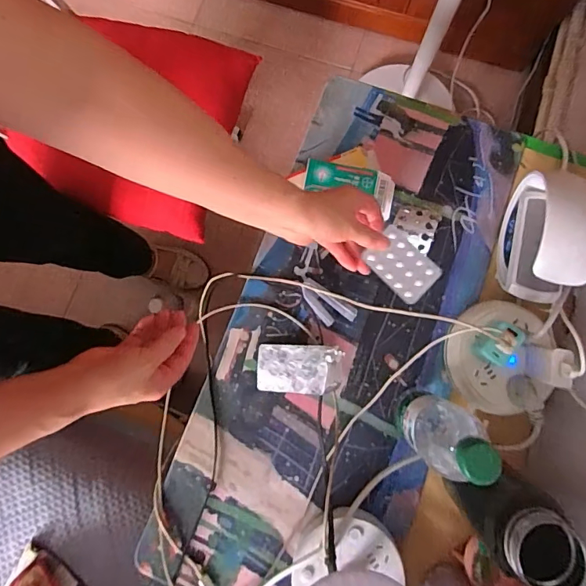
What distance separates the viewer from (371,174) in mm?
553

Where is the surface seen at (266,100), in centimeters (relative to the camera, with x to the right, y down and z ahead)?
(-8.5, -63.1, 133.9)

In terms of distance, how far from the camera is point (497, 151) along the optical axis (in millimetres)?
592

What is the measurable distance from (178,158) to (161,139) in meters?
0.023

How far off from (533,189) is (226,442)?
49.2 cm

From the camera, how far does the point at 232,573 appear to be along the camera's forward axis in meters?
0.598

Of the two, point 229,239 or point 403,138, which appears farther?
point 229,239

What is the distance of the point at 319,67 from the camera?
4.152ft

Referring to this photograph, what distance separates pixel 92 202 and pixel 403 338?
598 millimetres

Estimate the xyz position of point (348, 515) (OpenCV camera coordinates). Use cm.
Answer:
(6.6, 25.0, 56.0)

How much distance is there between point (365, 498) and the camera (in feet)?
1.880

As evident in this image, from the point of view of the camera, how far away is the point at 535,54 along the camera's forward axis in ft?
3.664

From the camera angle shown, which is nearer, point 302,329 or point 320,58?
point 302,329

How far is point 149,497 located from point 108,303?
0.688 m

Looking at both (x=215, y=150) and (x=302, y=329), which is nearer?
(x=215, y=150)

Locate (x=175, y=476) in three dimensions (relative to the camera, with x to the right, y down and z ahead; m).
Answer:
(-0.146, 0.221, 0.602)

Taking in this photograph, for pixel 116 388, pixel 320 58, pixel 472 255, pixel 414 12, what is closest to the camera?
pixel 116 388

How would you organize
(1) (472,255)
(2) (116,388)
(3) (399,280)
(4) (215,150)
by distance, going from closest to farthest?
(4) (215,150), (2) (116,388), (3) (399,280), (1) (472,255)

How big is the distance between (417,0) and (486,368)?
1.000m

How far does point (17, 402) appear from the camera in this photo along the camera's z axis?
0.406 meters

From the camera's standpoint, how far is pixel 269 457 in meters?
0.597

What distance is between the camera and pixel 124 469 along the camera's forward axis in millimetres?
790

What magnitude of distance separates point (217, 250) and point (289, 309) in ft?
2.040
